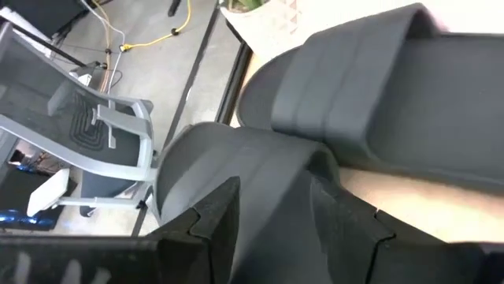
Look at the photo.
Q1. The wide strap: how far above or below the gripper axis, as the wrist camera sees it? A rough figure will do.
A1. up by 2 inches

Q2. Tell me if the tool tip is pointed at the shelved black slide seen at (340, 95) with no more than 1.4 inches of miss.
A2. nope

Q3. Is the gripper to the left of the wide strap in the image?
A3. yep

